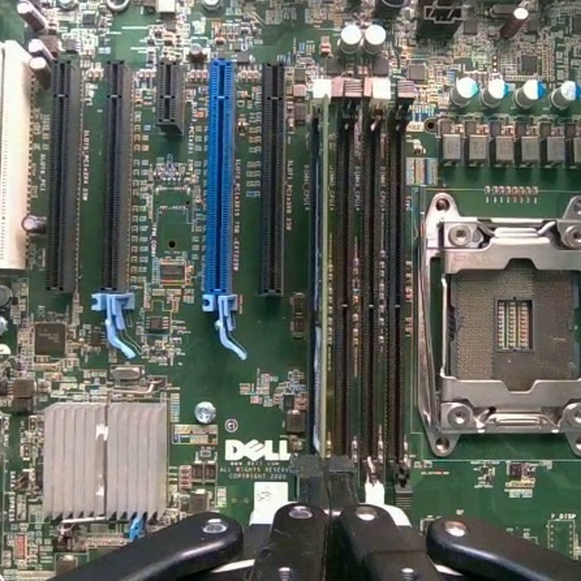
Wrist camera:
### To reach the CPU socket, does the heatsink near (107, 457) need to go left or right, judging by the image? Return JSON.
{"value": "right"}

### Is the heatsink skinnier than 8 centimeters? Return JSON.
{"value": true}

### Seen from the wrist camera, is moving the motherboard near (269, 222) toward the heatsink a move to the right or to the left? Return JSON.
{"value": "left"}

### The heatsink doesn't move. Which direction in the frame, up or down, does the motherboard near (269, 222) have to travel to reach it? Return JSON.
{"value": "down"}

